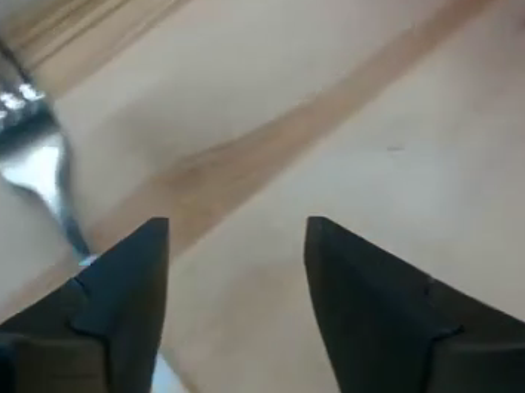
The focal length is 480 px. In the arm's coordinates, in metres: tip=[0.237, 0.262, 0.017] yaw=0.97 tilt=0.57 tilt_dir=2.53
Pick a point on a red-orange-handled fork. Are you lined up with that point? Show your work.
Red-orange-handled fork: pixel (0, 119)
Going straight down, the gripper lands at: (237, 244)
Error right in the image: about -0.066 m
Error up in the image: about 0.034 m
Image right, in the arm's axes = (cos(yaw), sin(yaw)) = (cos(0.97), sin(0.97)) = (0.565, 0.825)
Image up, in the arm's axes = (-sin(yaw), cos(yaw)) = (-0.825, 0.565)
Move = error right * image right + error up * image up = -0.066 * (0.565, 0.825) + 0.034 * (-0.825, 0.565) = (-0.065, -0.035) m
New position = tip + move = (0.237, 0.262) + (-0.065, -0.035) = (0.172, 0.227) m
Length of the move = sqrt((-0.065)^2 + (-0.035)^2) = 0.074 m
Lined up (within 0.02 m)? 0.074 >= 0.02, so no
